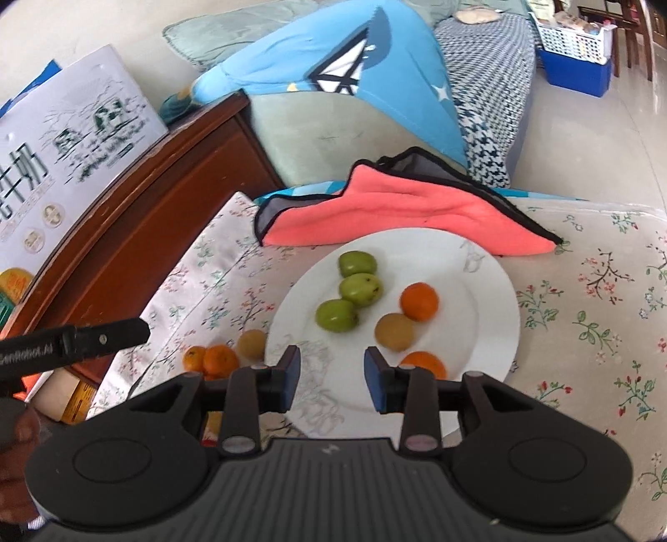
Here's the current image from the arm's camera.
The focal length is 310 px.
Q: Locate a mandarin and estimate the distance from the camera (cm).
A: (x=419, y=300), 21.9 cm
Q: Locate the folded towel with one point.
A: (x=401, y=216)
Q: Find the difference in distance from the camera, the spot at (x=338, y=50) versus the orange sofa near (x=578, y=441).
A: can't see any orange sofa
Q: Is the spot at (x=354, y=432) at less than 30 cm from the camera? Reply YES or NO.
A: YES
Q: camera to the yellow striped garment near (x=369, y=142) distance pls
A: not visible
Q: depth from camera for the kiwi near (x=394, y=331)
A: 21.1 cm
